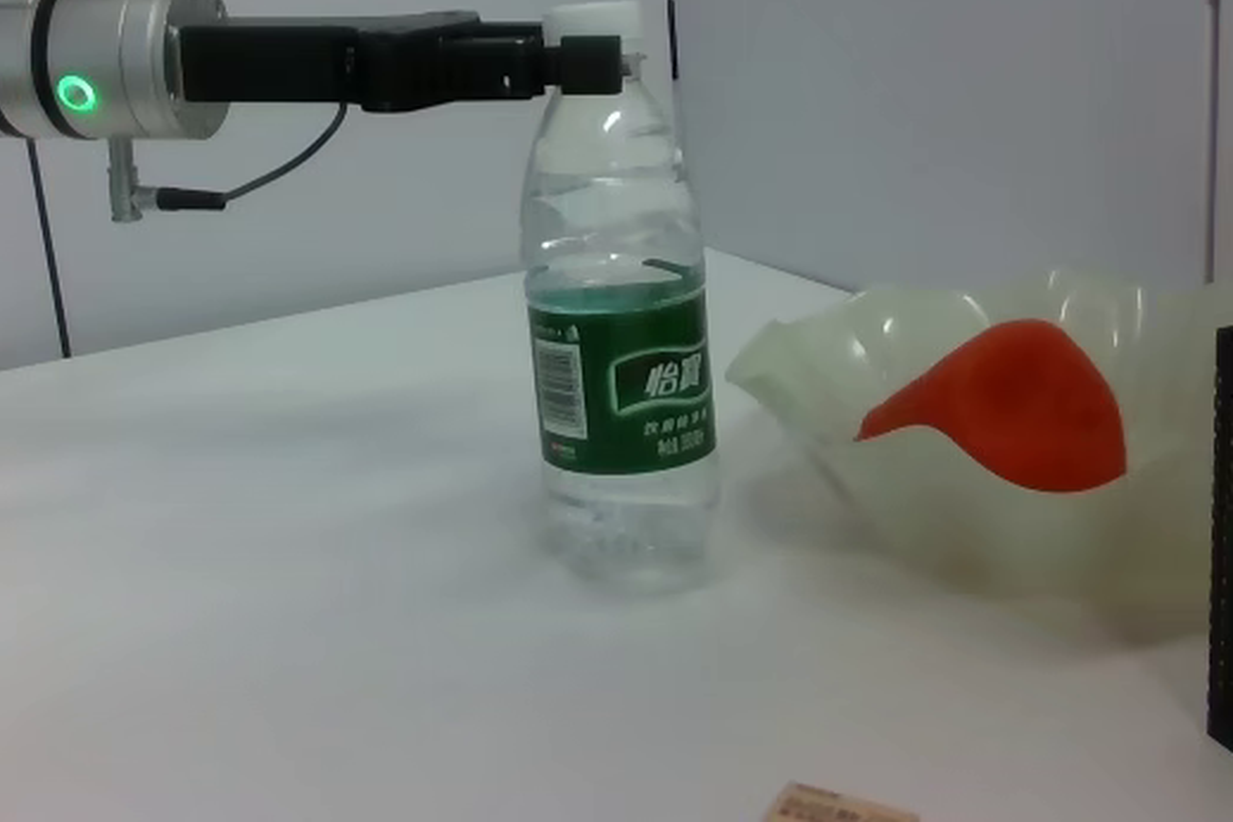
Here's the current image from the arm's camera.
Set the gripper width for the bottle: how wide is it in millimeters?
The real-world width of the bottle is close to 58 millimetres.

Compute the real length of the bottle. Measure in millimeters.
The longest side of the bottle is approximately 194 millimetres.

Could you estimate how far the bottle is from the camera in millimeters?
From where the picture was taken, the bottle is about 464 millimetres away.

